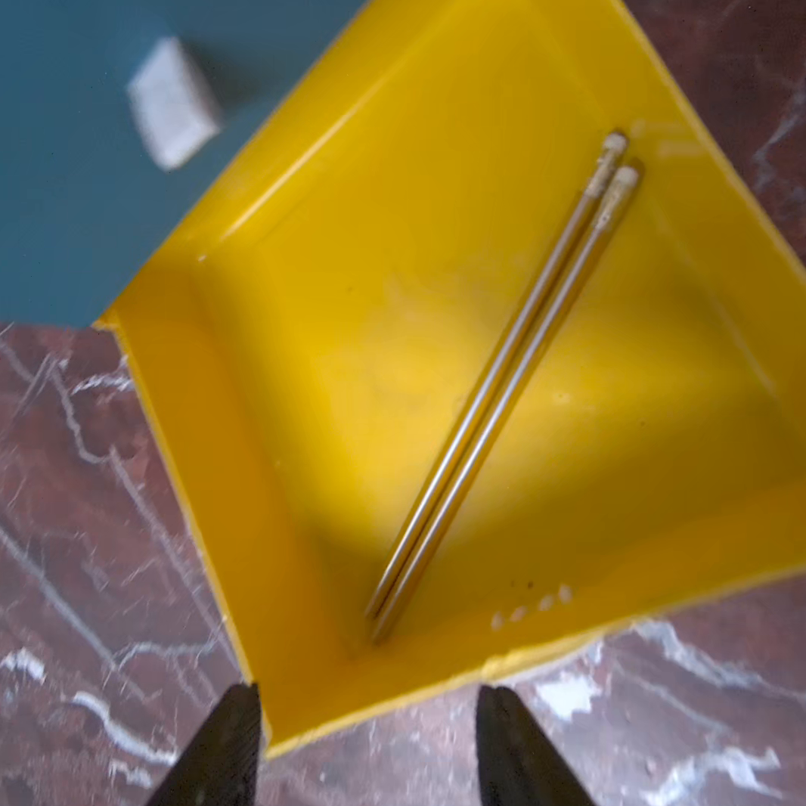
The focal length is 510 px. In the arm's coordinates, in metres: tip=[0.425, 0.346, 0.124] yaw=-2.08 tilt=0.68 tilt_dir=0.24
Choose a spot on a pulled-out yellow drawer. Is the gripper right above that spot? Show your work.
Pulled-out yellow drawer: pixel (363, 367)
Going straight down, the gripper lands at: (511, 564)
Offset right in the image ~ -0.061 m
Offset up in the image ~ 0.072 m
Image right, in the arm's axes = (cos(yaw), sin(yaw)) = (cos(-2.08), sin(-2.08)) = (-0.487, -0.873)
Image up, in the arm's axes = (-sin(yaw), cos(yaw)) = (0.873, -0.487)
Move = offset right * image right + offset up * image up = -0.061 * (-0.487, -0.873) + 0.072 * (0.873, -0.487) = (0.093, 0.018) m
New position = tip + move = (0.425, 0.346) + (0.093, 0.018) = (0.518, 0.364) m
Length of the move = sqrt(0.093**2 + 0.018**2) = 0.095 m
Lined up (within 0.02 m)? 0.095 >= 0.02, so no
